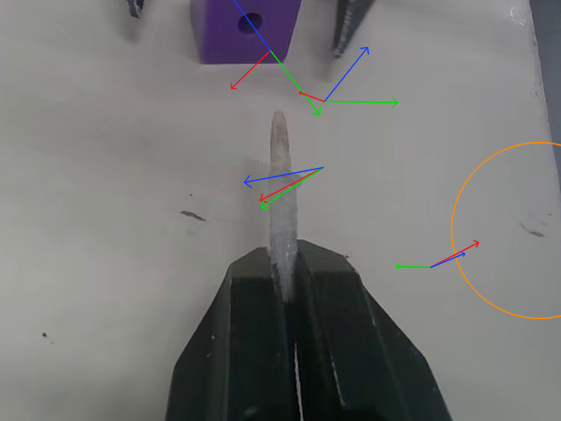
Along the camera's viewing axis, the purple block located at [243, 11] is 14 cm out.
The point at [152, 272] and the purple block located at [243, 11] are 8 cm apart.
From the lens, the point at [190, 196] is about 12 cm away.
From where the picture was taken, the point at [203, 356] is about 7 cm away.
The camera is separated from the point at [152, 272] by 10 cm.
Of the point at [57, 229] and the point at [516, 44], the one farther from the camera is the point at [516, 44].
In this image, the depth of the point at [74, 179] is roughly 11 cm.
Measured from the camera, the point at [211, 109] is 14 cm away.
